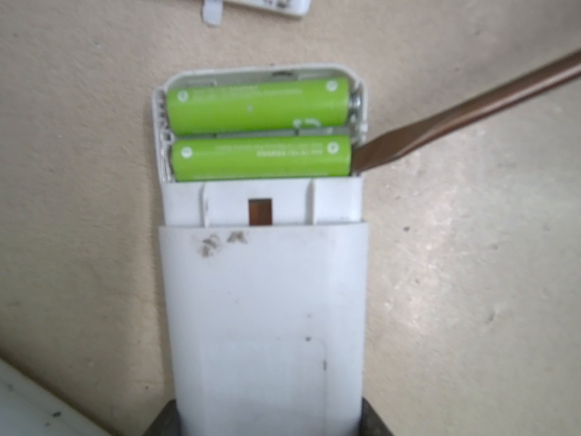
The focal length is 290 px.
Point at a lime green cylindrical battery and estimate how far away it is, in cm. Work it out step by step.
Position in the image: (291, 105)
Endpoints: (167, 113), (349, 100)
Apparent size = √((349 − 167)² + (113 − 100)²) = 182 px
Real size ≈ 4.1 cm
Depth = focal length × real size / apparent size = 290 × 4.1 / 182 = 6.5 cm
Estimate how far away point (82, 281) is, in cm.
8.5
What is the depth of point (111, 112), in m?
0.07
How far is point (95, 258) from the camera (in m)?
0.08
